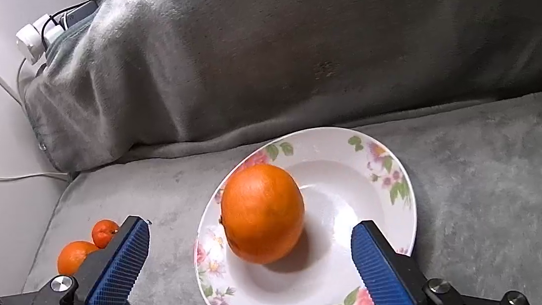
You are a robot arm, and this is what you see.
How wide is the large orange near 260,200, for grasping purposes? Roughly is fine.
Roughly 6 cm.
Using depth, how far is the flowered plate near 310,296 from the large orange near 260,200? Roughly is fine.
Roughly 8 cm.
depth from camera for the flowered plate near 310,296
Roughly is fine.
Roughly 19 cm.
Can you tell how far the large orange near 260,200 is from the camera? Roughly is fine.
Roughly 19 cm.
